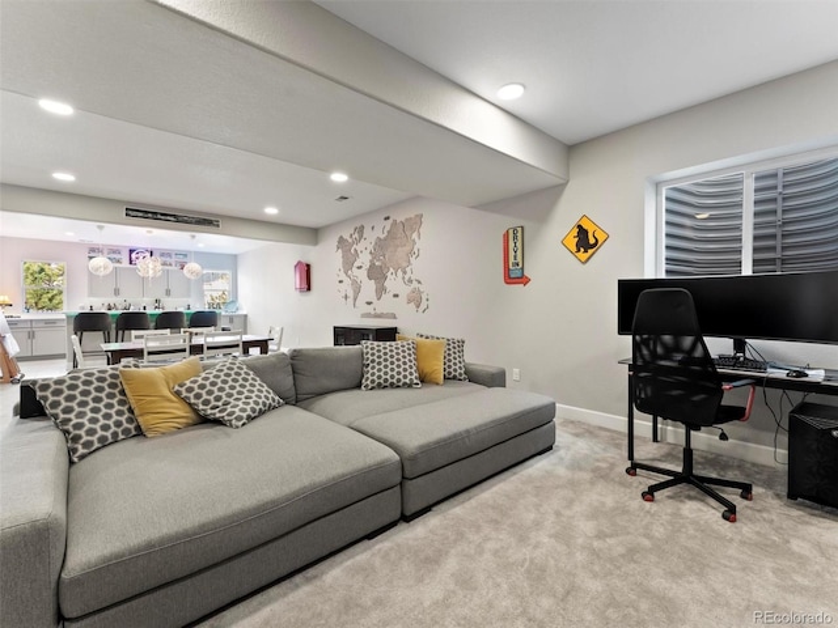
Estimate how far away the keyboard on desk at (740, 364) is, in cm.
240.6
